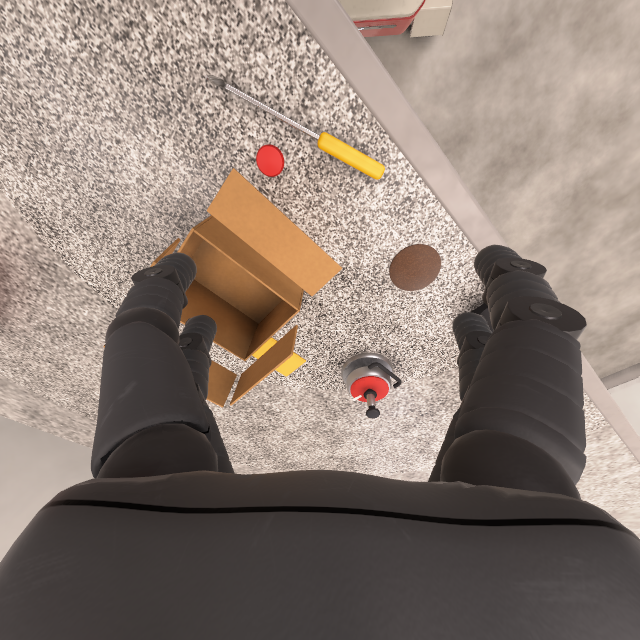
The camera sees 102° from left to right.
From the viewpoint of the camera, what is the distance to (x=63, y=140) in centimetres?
33.2

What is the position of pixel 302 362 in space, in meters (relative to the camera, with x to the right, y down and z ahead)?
(-0.037, 0.089, 0.541)

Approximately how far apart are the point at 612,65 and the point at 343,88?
135.0 centimetres

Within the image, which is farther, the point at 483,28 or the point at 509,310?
the point at 483,28

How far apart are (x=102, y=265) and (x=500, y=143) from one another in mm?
1418

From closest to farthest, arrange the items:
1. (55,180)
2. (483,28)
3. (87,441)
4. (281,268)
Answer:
(281,268) → (55,180) → (87,441) → (483,28)

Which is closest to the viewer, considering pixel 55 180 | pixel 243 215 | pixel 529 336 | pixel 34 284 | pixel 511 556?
pixel 511 556

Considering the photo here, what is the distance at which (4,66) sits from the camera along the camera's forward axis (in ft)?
0.96

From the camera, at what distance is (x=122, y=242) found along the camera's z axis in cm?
40.8

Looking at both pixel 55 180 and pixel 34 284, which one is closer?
pixel 55 180

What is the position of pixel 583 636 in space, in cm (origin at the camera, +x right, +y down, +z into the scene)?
(2.3, 2.7, 2.2)

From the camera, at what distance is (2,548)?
0.93 meters

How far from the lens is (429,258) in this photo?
400 mm

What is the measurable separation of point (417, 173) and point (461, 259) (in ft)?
0.49

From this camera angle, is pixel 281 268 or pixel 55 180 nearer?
pixel 281 268

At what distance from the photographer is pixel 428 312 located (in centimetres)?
46.2

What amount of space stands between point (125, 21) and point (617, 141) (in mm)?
1650

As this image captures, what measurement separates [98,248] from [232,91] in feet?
1.05

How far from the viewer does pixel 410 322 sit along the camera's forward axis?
0.48m

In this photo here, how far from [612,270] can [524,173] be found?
78.4cm

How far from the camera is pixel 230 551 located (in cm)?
2.7

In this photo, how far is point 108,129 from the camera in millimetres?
323

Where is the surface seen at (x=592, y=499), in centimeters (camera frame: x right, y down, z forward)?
(91.5, 60.3, 86.9)
